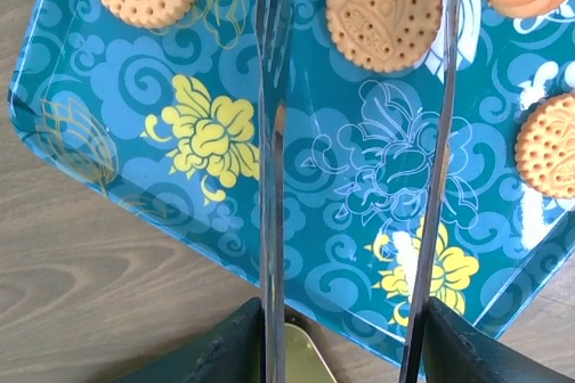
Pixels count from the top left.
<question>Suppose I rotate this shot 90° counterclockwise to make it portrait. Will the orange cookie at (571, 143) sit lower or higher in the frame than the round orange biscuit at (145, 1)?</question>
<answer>Higher</answer>
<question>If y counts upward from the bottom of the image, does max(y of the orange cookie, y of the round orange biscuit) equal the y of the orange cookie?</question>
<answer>No</answer>
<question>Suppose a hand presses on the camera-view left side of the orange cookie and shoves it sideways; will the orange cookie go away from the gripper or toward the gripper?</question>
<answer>Away from the gripper</answer>
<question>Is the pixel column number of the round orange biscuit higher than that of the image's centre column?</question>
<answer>No</answer>
